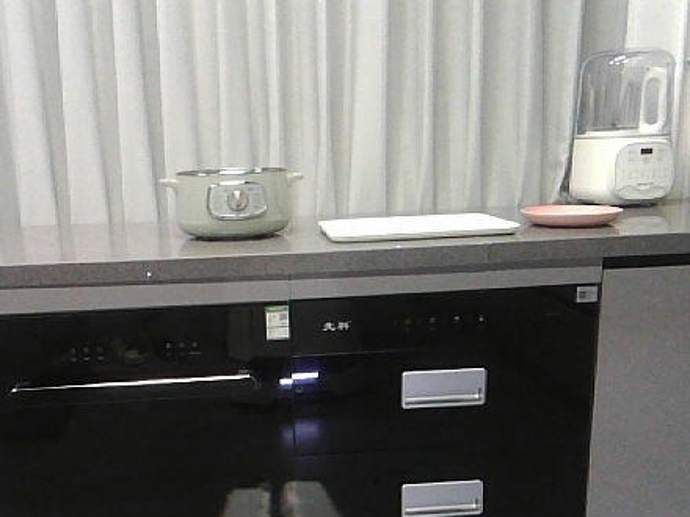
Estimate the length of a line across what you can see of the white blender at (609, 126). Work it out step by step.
True size ≈ 22.5 cm
Opposite edges: (575, 126), (672, 128)
Size in the image = √((672 − 575)² + (128 − 126)²) = 97 px
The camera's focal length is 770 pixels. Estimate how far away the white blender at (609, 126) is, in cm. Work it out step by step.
Distance from the camera = focal length × true size ÷ size in the image = 770 × 22.5 ÷ 97 = 178.6 cm
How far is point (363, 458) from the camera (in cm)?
152.2
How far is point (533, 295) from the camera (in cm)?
145.0
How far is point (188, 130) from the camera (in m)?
1.942
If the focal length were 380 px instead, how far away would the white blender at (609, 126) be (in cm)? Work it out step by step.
Distance from the camera = focal length × true size ÷ size in the image = 380 × 22.5 ÷ 97 = 88.1 cm
